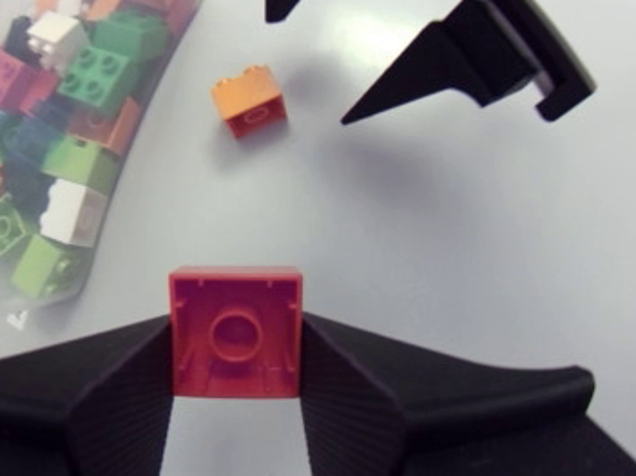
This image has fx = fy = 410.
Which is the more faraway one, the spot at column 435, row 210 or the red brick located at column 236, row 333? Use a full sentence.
Depth comparison of the spot at column 435, row 210 and the red brick located at column 236, row 333: the farther is the spot at column 435, row 210.
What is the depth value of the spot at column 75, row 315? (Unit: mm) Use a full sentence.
From the lens, the spot at column 75, row 315 is about 208 millimeters away.
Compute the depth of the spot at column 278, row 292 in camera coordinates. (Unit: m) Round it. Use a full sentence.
Along the camera's viewing axis, the spot at column 278, row 292 is 0.10 meters out.
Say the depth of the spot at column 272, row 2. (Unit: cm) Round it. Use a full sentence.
The range from the camera to the spot at column 272, row 2 is 17 centimeters.
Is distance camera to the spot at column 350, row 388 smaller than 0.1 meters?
yes
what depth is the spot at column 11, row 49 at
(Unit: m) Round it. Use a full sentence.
From the viewpoint of this photo, the spot at column 11, row 49 is 0.09 meters away.
